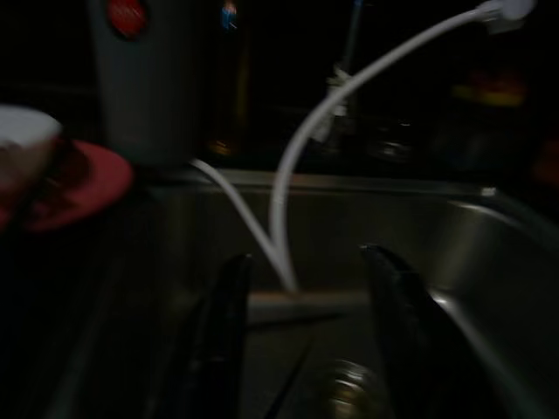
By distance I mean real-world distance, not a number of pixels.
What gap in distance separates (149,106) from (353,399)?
16.65 inches

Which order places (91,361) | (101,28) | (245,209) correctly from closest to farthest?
(91,361), (101,28), (245,209)

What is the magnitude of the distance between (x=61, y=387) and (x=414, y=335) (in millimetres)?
202

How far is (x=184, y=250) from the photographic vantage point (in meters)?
0.452

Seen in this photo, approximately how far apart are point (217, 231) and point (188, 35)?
23.2 centimetres

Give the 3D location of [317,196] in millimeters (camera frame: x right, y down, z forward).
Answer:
(52, -9, 472)

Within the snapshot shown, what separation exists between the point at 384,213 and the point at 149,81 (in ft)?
1.127

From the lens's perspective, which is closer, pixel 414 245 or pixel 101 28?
pixel 101 28

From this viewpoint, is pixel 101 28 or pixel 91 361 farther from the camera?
pixel 101 28

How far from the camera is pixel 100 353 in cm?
23.9

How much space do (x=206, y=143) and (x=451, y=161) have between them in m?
0.371

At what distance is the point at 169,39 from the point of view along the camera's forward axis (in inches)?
14.01

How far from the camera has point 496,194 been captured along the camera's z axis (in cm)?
52.0

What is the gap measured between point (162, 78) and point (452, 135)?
16.58 inches

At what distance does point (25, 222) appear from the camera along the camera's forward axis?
24.6cm

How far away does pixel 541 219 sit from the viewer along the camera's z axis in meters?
0.462

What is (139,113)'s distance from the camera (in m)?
0.387

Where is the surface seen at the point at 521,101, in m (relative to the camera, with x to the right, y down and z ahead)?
(0.337, -0.141, 0.491)

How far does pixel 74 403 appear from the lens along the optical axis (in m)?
0.194

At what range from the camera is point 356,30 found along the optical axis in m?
0.428

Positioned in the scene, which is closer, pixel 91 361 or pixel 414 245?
pixel 91 361

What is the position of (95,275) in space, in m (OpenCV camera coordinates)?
(-0.136, 0.053, 0.262)

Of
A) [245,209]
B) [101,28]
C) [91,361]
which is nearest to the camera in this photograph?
[91,361]
